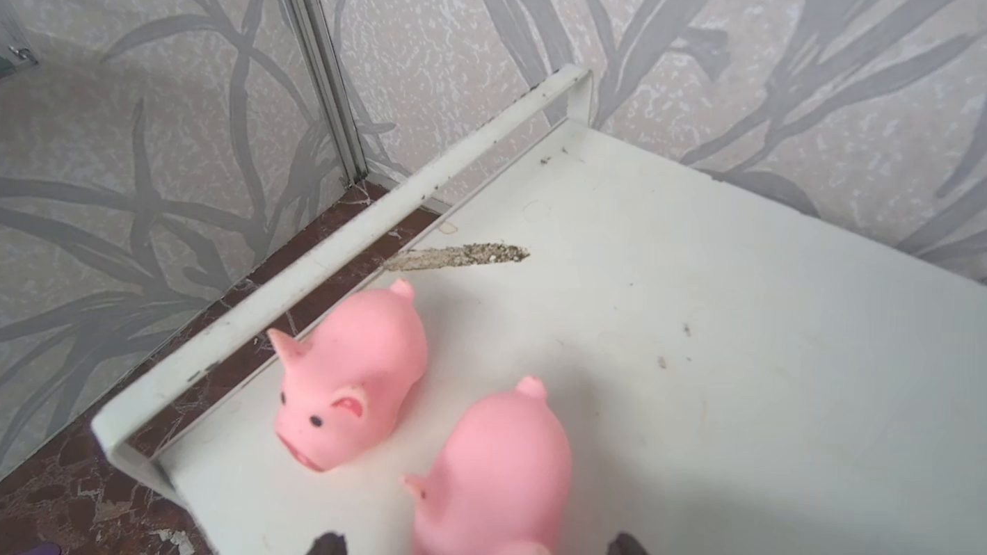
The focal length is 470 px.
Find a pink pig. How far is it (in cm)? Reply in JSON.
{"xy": [494, 492], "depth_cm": 9.1}
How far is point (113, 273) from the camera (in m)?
0.577
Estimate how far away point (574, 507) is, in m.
0.115
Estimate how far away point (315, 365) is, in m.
0.116
